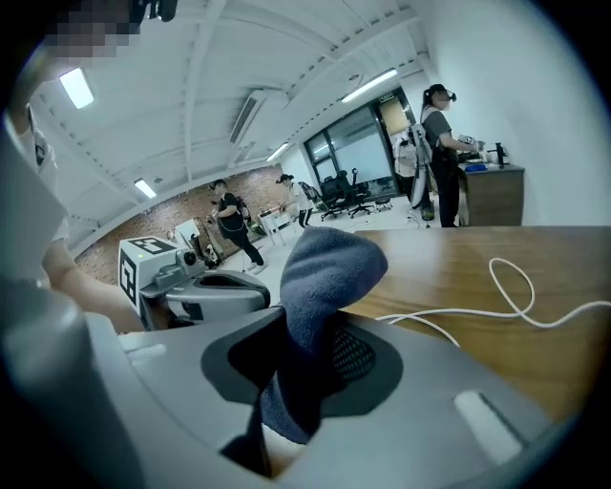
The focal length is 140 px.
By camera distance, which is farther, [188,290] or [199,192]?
[199,192]

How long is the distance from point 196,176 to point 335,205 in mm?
4302

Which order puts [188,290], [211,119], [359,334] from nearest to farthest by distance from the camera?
[359,334], [188,290], [211,119]

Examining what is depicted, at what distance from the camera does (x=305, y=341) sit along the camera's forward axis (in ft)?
0.243

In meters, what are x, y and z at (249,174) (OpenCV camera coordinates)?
(-2.026, -2.354, 4.694)

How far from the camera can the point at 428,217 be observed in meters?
1.738

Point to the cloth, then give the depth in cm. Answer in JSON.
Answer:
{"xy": [320, 287], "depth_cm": 7.6}

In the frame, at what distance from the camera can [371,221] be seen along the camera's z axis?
2.525 metres

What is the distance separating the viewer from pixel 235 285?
15.4 centimetres

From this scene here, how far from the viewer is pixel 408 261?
27.4cm

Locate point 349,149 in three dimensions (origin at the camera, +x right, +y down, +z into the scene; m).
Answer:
(1.255, -2.634, 3.695)

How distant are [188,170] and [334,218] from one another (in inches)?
157.02

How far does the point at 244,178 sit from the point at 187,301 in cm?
541.3

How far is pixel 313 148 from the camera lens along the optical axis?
14.411ft

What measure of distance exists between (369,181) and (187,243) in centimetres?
541.5

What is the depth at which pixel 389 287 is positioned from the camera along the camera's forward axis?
0.237 metres

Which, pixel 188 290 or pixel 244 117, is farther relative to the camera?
pixel 244 117

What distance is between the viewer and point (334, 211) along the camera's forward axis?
393.5 centimetres
